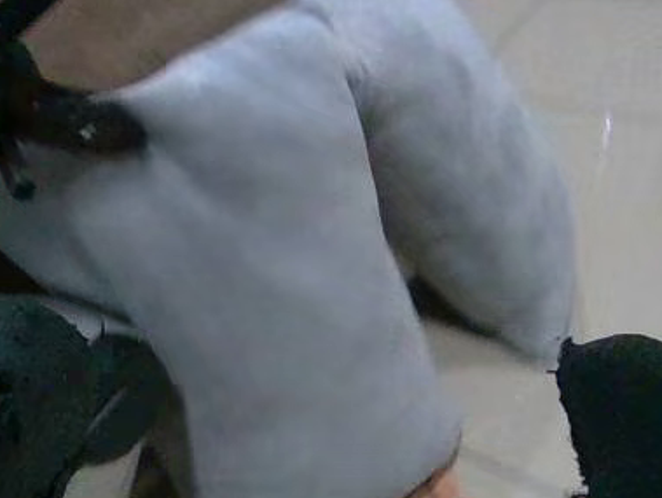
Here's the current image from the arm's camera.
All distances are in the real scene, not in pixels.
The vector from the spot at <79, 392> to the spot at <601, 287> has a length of 72.8 cm.
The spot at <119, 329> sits 44.5 cm from the camera.
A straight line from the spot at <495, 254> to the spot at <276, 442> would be 25.6 cm long.
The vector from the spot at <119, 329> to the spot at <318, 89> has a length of 20.6 cm.
